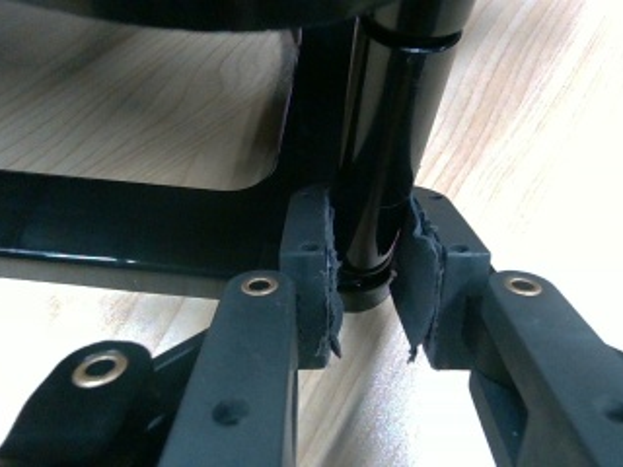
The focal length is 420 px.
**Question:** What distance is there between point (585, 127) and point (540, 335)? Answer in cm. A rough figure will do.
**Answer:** 14 centimetres

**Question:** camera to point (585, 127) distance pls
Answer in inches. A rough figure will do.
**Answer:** 7 inches

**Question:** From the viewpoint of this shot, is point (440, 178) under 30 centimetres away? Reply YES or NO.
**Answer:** YES

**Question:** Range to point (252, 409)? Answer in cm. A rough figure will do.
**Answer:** 5 centimetres

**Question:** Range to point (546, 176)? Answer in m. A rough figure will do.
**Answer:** 0.15 metres

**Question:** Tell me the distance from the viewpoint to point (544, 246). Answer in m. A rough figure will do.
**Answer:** 0.13 metres

